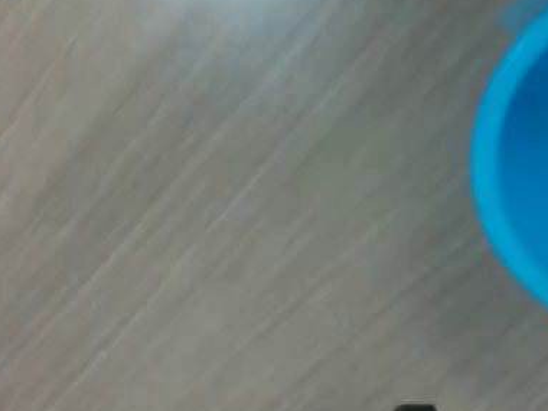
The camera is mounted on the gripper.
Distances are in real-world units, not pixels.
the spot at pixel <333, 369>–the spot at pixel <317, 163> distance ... 8 cm
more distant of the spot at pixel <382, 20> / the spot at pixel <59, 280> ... the spot at pixel <59, 280>
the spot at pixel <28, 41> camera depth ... 33 cm
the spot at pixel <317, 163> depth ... 32 cm
